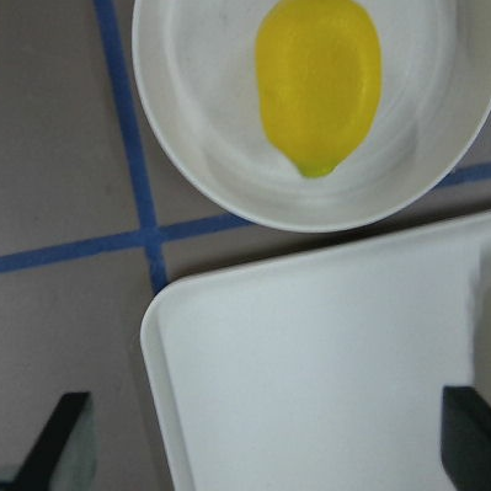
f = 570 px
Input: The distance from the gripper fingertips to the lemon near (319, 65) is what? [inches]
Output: 5.9 in
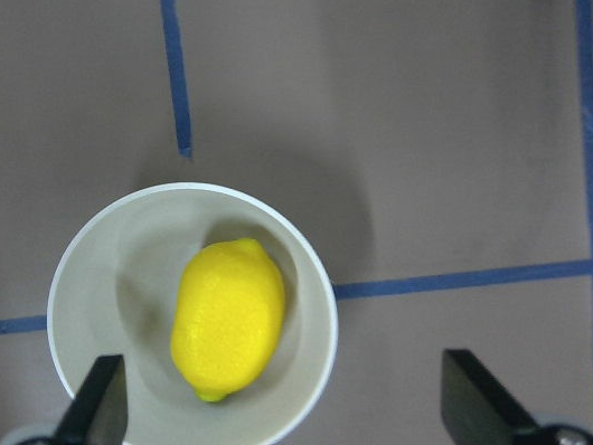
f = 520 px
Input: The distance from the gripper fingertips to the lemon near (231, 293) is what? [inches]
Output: 5.2 in
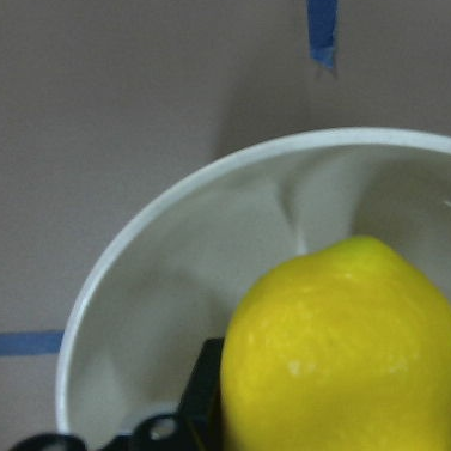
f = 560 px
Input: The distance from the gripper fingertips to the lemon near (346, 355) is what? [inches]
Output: 1.6 in
